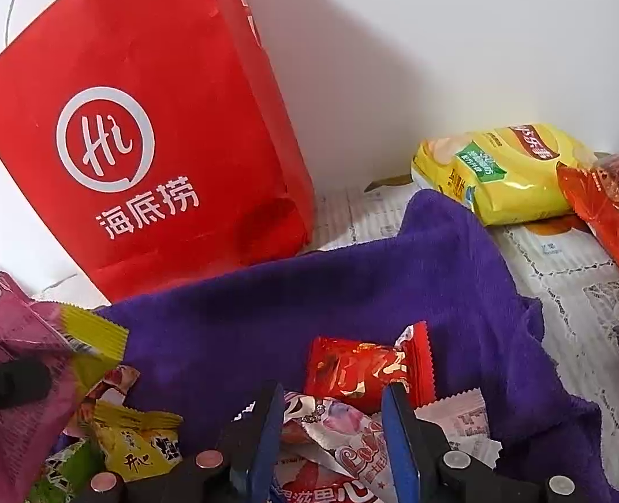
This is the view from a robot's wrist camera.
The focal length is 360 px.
0.1 metres — is the point at (87, 118) closer than that to the camera? (Y/N)
N
I want to know how far the point at (310, 185) is from the camera. (in m) Use a full sentence.
Along the camera's viewing axis, the point at (310, 185) is 0.351 metres out.
Find the depth of the point at (255, 484). (in m) Use a full sentence.
The depth at the point at (255, 484) is 0.066 metres.
How far away from the viewer does the point at (338, 127) sit (m)? Use a full sentence.
The image puts the point at (338, 127) at a depth of 0.339 metres.
Which sits further from the lens, the point at (417, 230) or the point at (431, 453)? Use a full sentence.
Of the point at (431, 453) and the point at (417, 230), the more remote from the camera is the point at (417, 230).
